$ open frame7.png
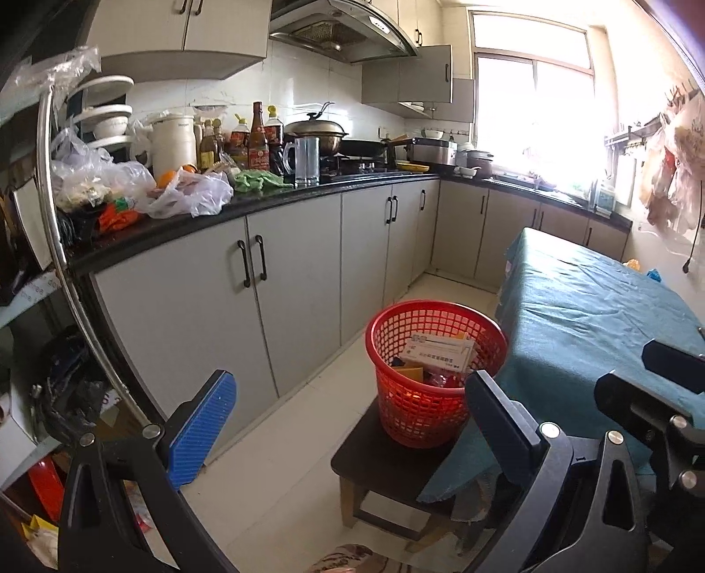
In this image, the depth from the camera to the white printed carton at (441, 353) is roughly 38.6 cm.
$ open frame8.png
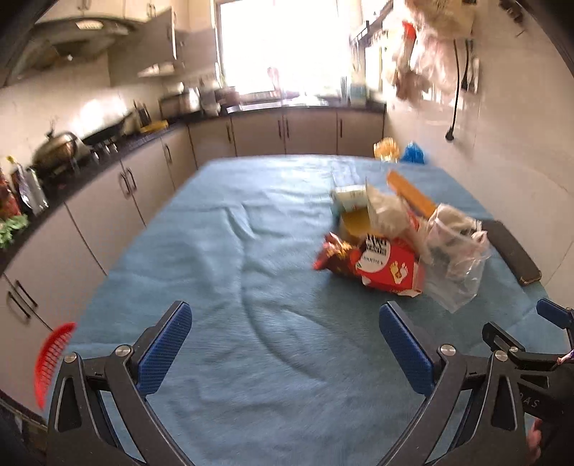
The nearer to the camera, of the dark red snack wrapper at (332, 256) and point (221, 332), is point (221, 332).
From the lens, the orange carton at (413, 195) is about 29.1 cm away.
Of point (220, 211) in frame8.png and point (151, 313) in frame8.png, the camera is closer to point (151, 313) in frame8.png.
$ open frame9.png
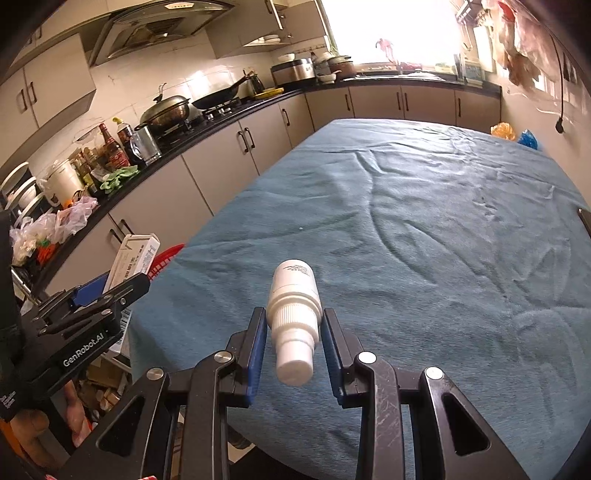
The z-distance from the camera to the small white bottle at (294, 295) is 11.3 cm.
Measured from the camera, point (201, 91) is 125.2 cm away.
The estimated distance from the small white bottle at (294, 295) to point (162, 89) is 130.0 cm.
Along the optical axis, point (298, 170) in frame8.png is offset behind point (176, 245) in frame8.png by 19.5 cm.
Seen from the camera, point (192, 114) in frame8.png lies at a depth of 138.4 cm.
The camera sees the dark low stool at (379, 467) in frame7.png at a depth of 36.0 cm.
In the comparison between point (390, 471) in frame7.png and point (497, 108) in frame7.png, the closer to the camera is point (390, 471) in frame7.png.
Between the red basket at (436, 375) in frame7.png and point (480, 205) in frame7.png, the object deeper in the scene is point (480, 205) in frame7.png.
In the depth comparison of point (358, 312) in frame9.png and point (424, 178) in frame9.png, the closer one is point (358, 312) in frame9.png.
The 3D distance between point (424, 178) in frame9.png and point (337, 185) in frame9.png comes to 13.4 cm.
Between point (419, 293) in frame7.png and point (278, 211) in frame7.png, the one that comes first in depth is point (278, 211) in frame7.png.
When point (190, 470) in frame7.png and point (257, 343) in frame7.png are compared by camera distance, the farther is point (257, 343) in frame7.png.
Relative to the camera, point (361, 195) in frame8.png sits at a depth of 26.2 cm.
